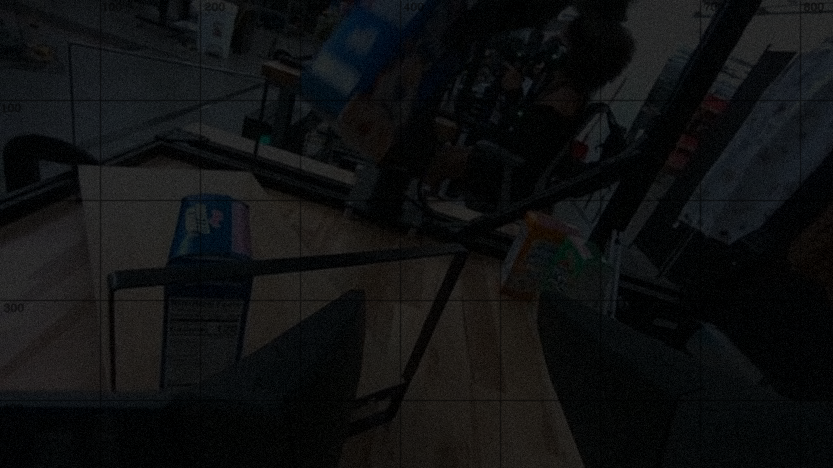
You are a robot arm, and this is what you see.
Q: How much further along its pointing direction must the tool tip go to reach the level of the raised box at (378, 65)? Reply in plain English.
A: Projected onto the approach axis, the distance from the fingertips to the raised box at (378, 65) comes to 198 mm.
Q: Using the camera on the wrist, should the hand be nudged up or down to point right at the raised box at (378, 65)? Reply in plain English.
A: The gripper, to aim squarely at the raised box at (378, 65), must move in the image up.
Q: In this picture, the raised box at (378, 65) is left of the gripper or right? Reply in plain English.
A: To center on the raised box at (378, 65), the arm must translate left.
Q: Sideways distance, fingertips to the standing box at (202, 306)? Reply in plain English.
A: The horizontal offset in the image from the tool tip to the standing box at (202, 306) is 126 mm left.
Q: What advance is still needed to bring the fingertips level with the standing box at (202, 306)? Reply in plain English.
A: In the pointing direction, the distance still to close between the jaws and the standing box at (202, 306) is 101 mm.
